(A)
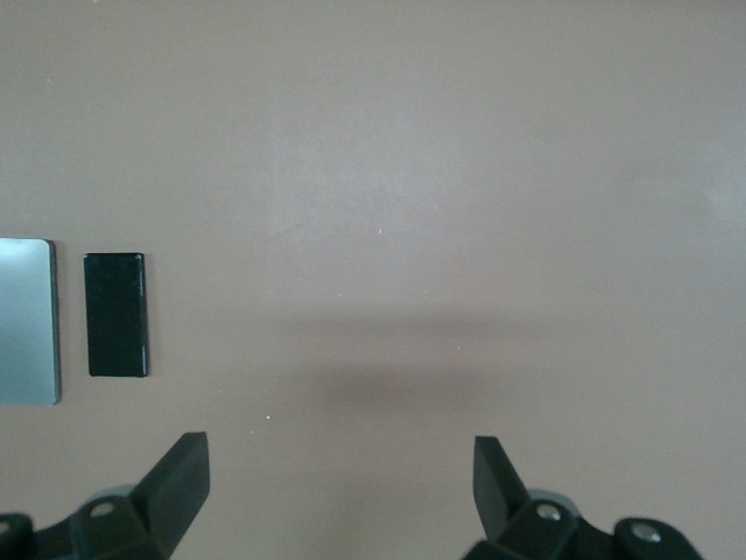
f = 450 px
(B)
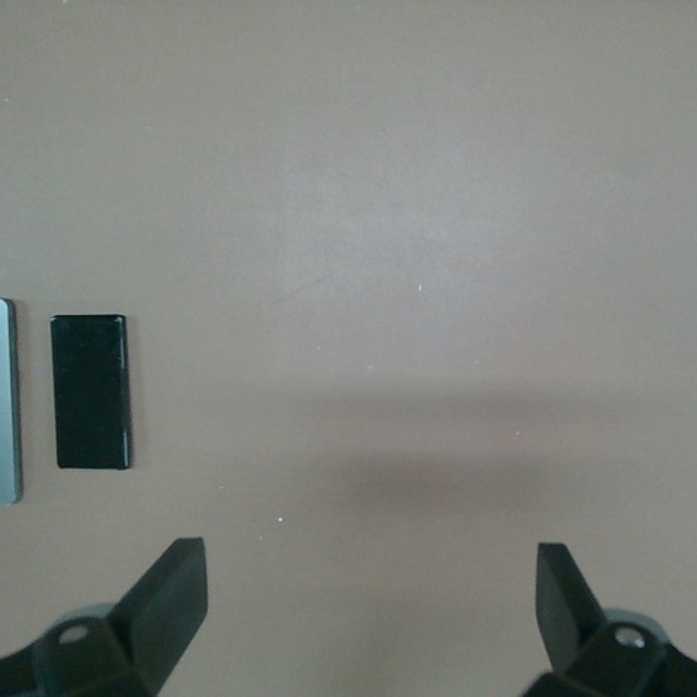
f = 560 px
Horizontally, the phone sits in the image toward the left.
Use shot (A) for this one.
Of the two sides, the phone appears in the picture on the left.
